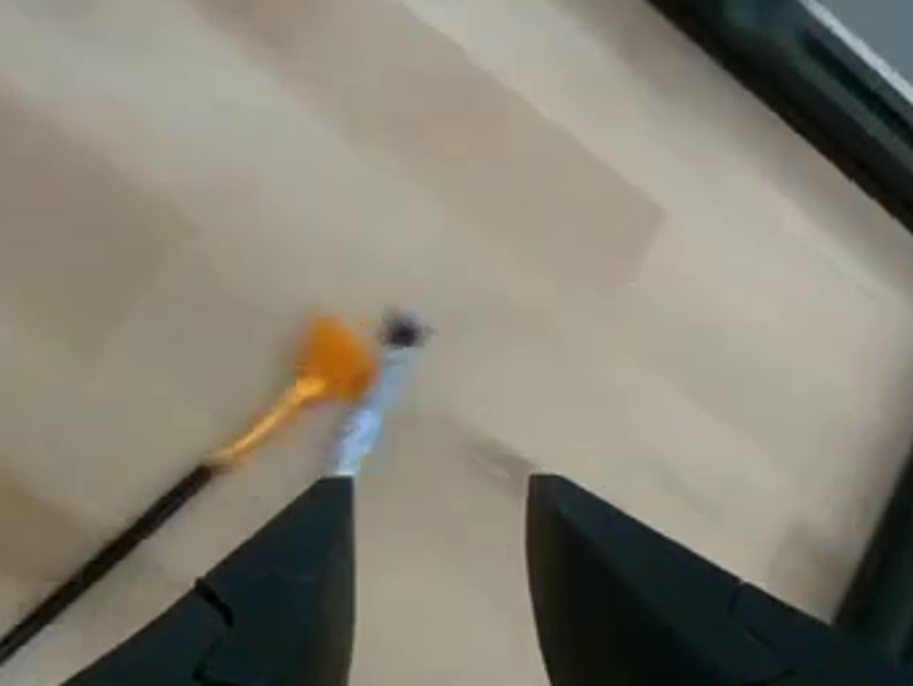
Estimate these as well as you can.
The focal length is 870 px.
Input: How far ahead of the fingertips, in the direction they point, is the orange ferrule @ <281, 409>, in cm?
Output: Approx. 11.5 cm.
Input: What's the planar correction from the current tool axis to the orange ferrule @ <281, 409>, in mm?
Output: It's 36 mm left and 34 mm down in the gripper's frame.
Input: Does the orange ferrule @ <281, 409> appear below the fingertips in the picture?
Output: No.
